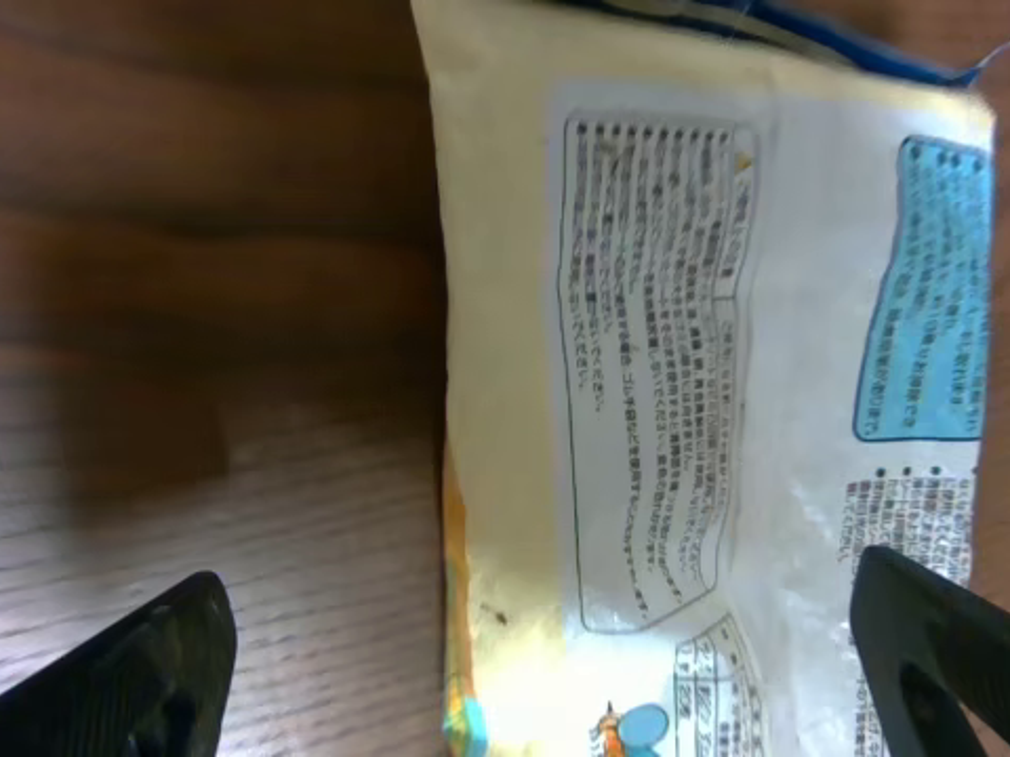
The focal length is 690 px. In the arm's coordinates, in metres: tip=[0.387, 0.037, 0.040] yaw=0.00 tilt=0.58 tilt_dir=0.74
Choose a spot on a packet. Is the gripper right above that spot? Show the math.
Packet: pixel (716, 192)
Going straight down, the gripper lands at: (449, 560)
Offset right in the image ≈ 0.049 m
Offset up in the image ≈ 0.068 m
Image right, in the arm's axes = (cos(yaw), sin(yaw)) = (cos(0.00), sin(0.00)) = (1.000, 0.000)
Image up, in the arm's axes = (-sin(yaw), cos(yaw)) = (0.000, 1.000)
Move = offset right * image right + offset up * image up = 0.049 * (1.000, 0.000) + 0.068 * (0.000, 1.000) = (0.049, 0.068) m
Target = tip + move = (0.387, 0.037) + (0.049, 0.068) = (0.436, 0.105) m
Distance to move = sqrt(0.049^2 + 0.068^2) = 0.084 m
Lined up (within 0.02 m)? 0.084 >= 0.02, so no
